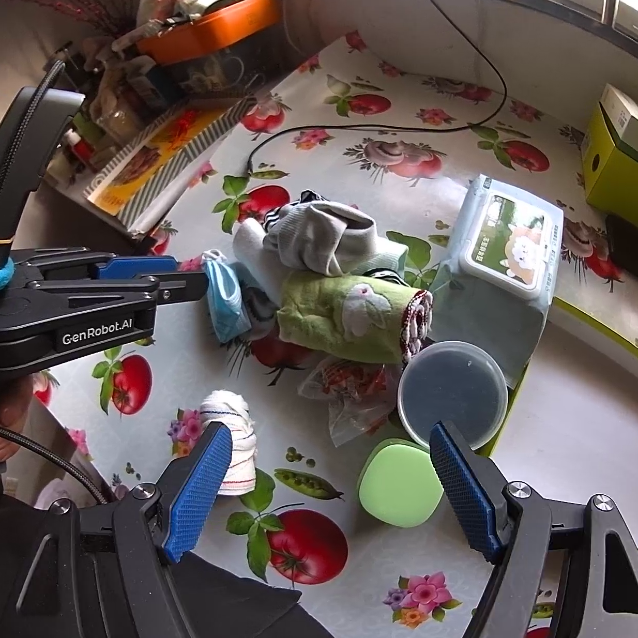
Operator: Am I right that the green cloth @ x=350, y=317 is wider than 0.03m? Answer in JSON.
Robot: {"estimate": true}
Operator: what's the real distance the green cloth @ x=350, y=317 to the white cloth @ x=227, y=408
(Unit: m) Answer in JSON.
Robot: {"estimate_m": 0.114}
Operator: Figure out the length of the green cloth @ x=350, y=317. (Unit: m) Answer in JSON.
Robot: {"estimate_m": 0.108}
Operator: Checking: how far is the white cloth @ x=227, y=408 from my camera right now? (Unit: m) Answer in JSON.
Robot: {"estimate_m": 0.228}
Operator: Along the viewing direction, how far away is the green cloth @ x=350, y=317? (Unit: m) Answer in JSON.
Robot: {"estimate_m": 0.212}
